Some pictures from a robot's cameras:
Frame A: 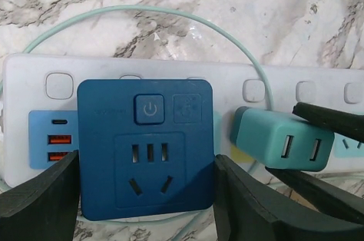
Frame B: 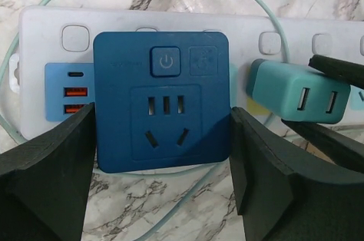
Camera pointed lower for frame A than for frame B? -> no
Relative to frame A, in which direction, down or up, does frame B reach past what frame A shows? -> down
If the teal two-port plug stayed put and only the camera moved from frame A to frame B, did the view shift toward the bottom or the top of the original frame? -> the bottom
